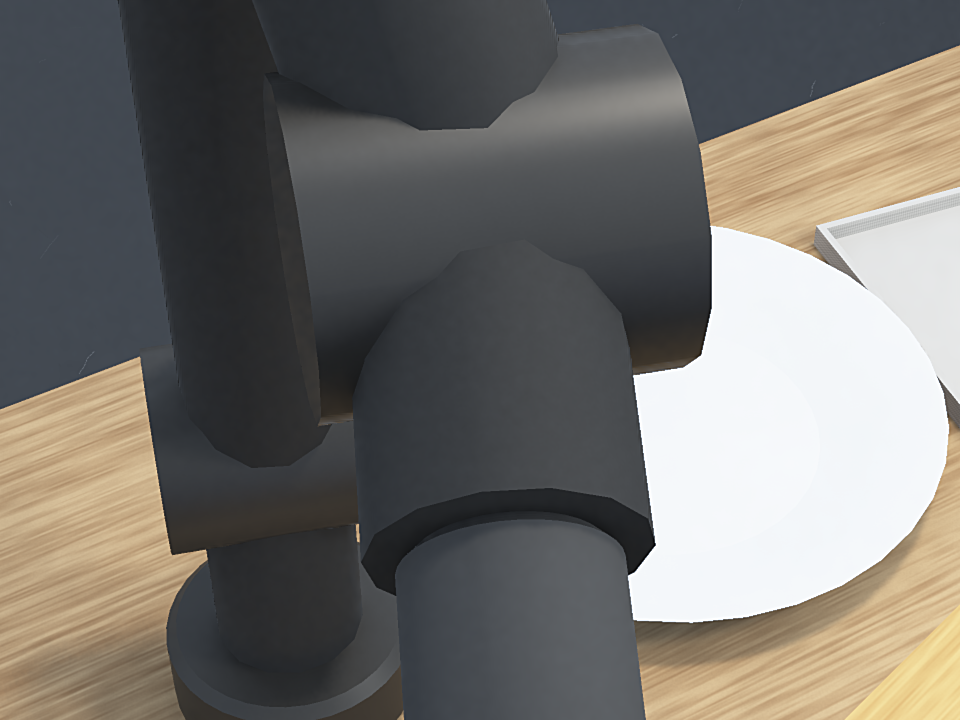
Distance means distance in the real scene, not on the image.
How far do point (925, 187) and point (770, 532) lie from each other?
0.789ft

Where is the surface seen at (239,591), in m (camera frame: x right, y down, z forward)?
(-0.081, 0.078, 0.674)

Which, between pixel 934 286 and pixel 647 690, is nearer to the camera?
pixel 647 690

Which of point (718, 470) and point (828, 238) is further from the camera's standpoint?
point (828, 238)

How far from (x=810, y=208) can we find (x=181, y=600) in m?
0.37

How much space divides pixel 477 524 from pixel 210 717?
1.274 feet

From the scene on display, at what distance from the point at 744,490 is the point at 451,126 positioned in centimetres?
46.6

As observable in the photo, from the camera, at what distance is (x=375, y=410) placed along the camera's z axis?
13.89 inches

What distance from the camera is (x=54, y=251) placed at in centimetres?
188.5

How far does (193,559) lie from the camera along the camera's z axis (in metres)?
0.78

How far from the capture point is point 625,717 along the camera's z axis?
1.069ft

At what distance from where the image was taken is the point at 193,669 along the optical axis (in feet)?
2.30

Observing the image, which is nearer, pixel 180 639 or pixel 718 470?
pixel 180 639

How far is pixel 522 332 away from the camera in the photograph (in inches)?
13.67

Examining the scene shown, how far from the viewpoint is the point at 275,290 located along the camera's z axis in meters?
0.54

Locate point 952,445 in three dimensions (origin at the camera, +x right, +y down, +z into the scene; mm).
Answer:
(194, 35, 824)

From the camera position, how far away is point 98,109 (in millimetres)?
2046

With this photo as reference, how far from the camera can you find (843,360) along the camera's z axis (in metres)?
0.84

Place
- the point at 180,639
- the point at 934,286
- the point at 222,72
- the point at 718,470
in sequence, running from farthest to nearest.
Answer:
the point at 934,286
the point at 718,470
the point at 180,639
the point at 222,72

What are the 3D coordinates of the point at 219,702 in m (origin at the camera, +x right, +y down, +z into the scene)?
(-0.090, 0.118, 0.693)

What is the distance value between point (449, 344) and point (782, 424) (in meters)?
0.50

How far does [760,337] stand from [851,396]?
52 millimetres

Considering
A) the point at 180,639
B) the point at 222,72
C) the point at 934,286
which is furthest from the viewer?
the point at 934,286
